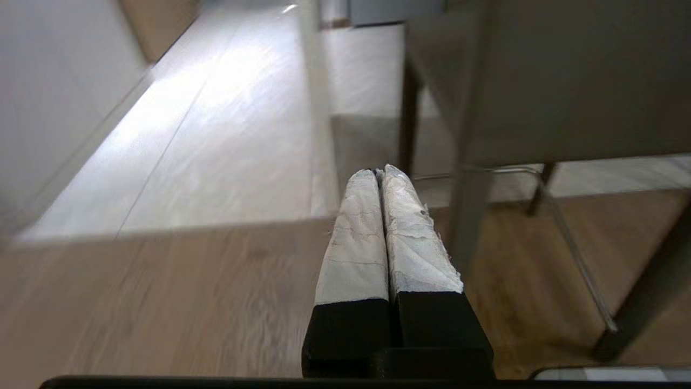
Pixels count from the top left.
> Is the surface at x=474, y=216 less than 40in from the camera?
yep
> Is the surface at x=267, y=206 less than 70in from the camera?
yep
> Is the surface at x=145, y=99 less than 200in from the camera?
yep
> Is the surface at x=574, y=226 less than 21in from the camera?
nope
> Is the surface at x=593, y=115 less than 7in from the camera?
nope
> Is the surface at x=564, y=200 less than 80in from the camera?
yep
